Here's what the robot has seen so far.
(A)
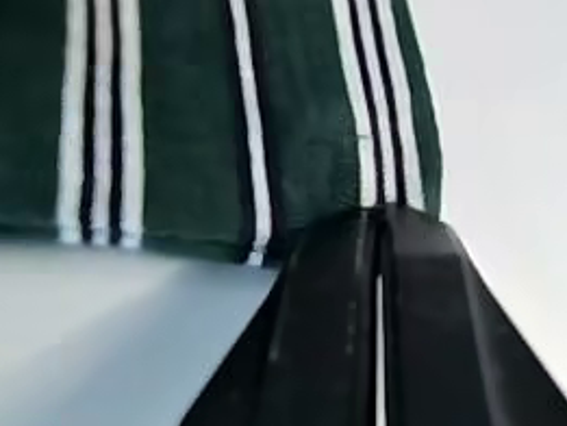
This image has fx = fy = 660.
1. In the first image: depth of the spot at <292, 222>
10.1 centimeters
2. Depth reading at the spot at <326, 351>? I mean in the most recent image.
6.9 centimeters
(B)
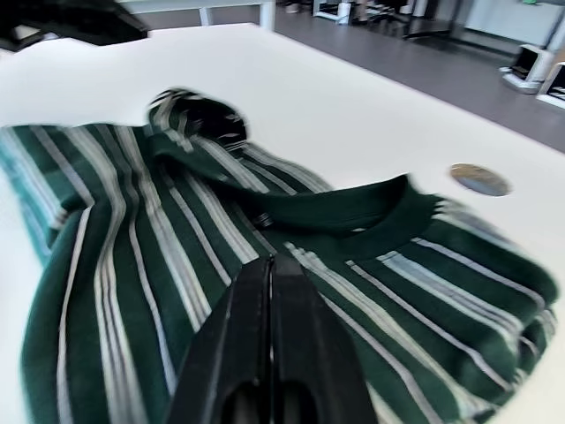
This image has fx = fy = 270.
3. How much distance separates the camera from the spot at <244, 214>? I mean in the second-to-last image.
10.3 centimeters
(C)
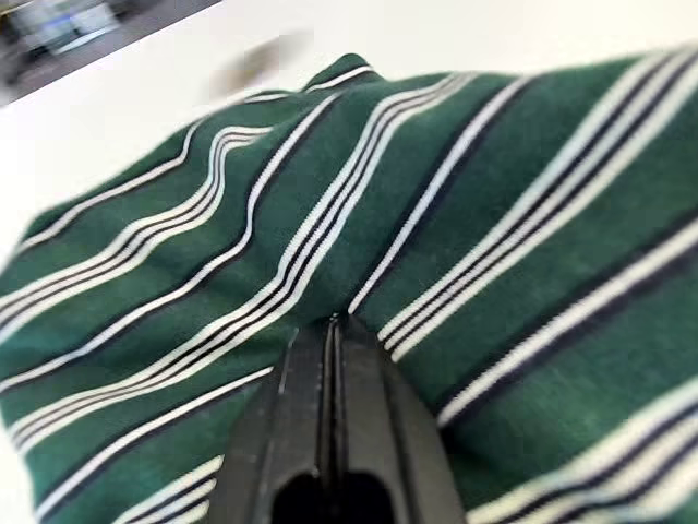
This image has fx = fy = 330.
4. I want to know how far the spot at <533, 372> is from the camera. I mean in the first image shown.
6.4 centimeters
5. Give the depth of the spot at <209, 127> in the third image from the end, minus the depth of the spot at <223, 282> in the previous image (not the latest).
-3.0 centimeters
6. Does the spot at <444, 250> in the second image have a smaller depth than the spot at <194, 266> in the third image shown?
no
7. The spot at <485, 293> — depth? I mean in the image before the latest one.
13.0 centimeters
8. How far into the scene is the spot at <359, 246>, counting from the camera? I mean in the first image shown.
8.2 centimeters
